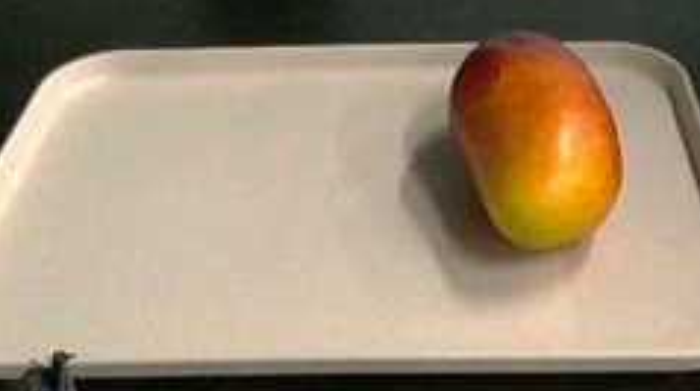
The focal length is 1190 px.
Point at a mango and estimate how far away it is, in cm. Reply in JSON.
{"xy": [530, 122], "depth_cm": 44.0}
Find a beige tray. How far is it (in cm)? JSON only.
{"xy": [251, 210], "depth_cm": 48.5}
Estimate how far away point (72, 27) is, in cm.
63.7
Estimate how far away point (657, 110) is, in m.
0.538
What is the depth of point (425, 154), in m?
0.514
